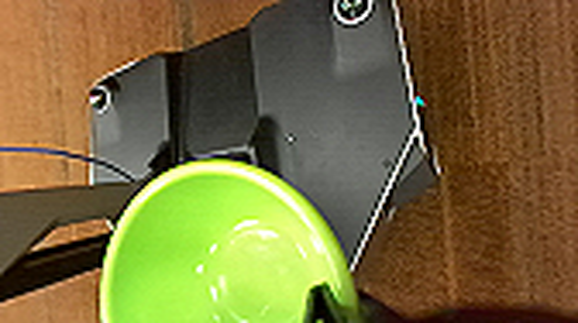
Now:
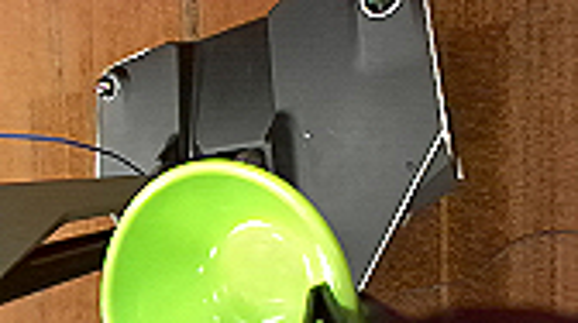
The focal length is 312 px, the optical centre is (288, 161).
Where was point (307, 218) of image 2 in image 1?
moved
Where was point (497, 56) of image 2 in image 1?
[498, 195]
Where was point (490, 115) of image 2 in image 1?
[494, 250]
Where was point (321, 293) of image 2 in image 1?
on the gripper
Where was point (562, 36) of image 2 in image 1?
[560, 181]
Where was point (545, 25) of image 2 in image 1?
[543, 170]
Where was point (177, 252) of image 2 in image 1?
moved
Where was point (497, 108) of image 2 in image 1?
[500, 244]
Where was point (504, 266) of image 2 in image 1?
out of view
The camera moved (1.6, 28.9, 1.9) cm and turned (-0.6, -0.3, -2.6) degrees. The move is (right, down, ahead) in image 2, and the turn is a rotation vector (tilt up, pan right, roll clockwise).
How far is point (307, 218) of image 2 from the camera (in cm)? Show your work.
Same point in image 1: it moved, so can't triangulate
Estimated depth ~ 15.2 cm
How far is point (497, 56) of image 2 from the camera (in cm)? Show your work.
Same point in image 1: (498, 195)
Lens distortion: small
Without the rotation = (498, 195) rotated by (0.6, 0.3, 2.6) degrees = (498, 201)
Disparity in y = 201 - 56 = 145 px
Pixels from centre = 201 - 161 = 40 px
Depth = (focal length * move down - pixels from centre * move ahead) / disparity = (312 * 28.9 - 40 * 1.9) / 145 = (9016.8 - 76) / 145 = 8940.8 / 145 = 61.7 cm
